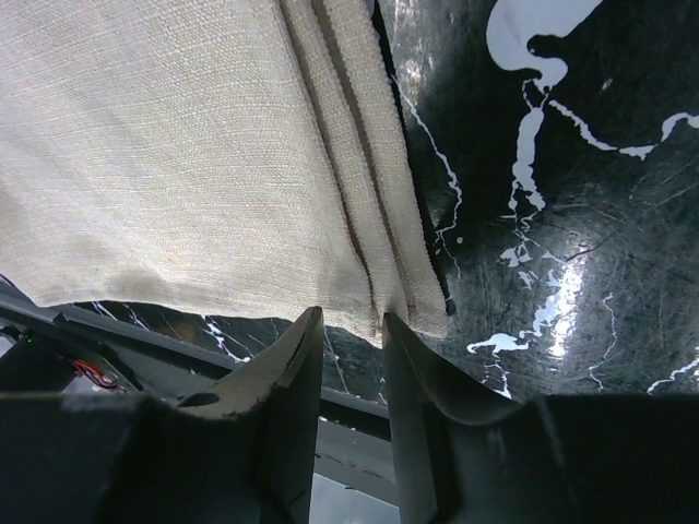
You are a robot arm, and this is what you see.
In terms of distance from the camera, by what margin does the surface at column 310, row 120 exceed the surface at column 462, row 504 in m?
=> Roughly 0.054 m.
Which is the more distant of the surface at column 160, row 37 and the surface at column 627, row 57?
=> The surface at column 160, row 37.
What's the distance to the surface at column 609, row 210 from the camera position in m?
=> Roughly 0.097 m.
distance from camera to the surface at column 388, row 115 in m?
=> Roughly 0.102 m.
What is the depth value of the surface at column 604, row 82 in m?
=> Roughly 0.080 m.
